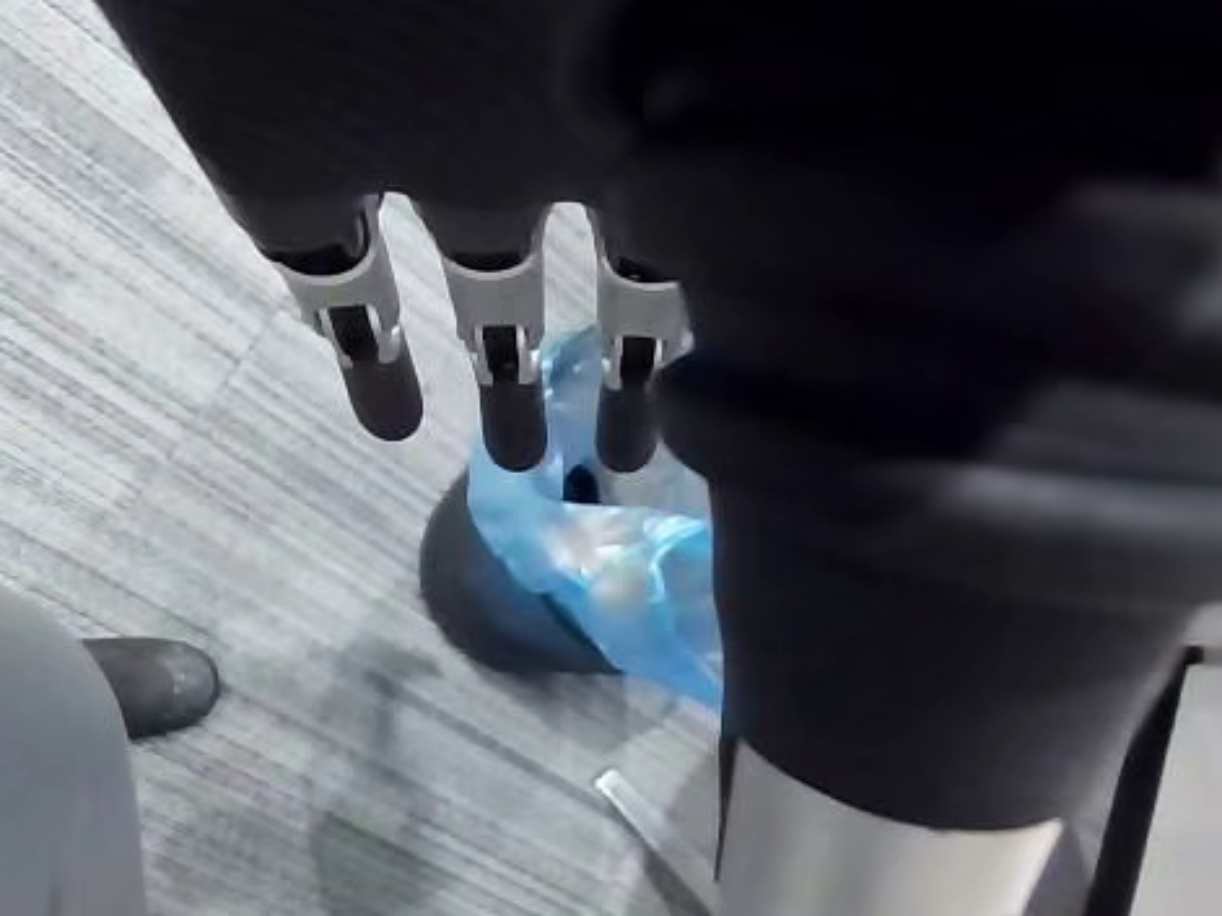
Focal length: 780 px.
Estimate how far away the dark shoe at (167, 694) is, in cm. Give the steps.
Actual span ≈ 6.4 cm
Opposite edges: (141, 639), (184, 727)
Span in pixels = sqrt((184 - 141)^2 + (727 - 639)^2) = 98 px
Depth = focal length * actual span / span in pixels = 780 * 6.4 / 98 = 50.9 cm
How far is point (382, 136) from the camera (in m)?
0.08
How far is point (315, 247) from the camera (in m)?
0.12
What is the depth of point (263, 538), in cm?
56.0
